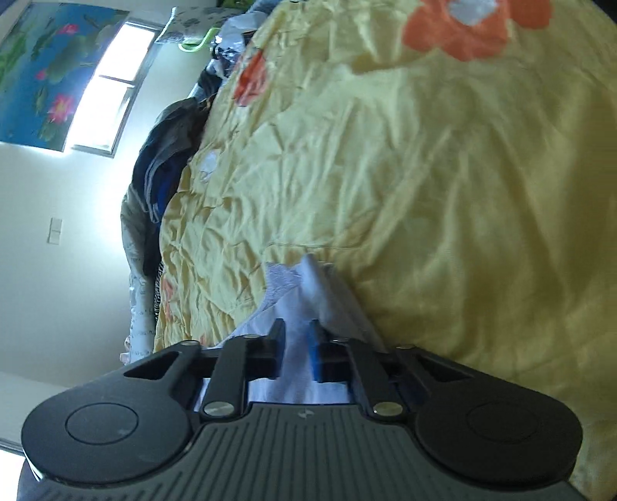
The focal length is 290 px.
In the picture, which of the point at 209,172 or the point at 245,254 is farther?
the point at 209,172

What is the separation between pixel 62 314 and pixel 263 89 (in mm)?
2110

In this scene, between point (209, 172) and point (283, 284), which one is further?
point (209, 172)

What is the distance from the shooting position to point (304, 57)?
0.215m

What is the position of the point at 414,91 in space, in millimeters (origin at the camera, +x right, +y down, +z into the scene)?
(52, -79, 113)

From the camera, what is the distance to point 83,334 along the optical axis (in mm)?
1553

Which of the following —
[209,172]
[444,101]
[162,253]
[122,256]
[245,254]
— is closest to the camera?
[444,101]

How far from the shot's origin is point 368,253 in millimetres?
132

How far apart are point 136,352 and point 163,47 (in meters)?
2.077

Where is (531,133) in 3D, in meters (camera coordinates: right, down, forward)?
(0.081, -0.045, 0.071)

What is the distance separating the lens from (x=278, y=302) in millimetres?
153

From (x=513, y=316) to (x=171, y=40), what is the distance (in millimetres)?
2115

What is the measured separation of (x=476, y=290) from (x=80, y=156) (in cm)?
217.6

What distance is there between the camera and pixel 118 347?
171.9 centimetres

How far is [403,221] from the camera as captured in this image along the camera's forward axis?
0.117 m

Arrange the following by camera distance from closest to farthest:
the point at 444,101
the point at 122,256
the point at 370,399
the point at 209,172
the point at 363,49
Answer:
the point at 370,399 → the point at 444,101 → the point at 363,49 → the point at 209,172 → the point at 122,256

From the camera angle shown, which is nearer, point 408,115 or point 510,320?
point 510,320

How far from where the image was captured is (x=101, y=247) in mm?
1594

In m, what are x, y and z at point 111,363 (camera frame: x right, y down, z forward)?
(-1.446, 0.784, 1.688)

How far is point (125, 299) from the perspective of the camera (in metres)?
1.724

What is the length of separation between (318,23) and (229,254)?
0.818 feet

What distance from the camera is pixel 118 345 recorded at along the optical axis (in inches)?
67.56
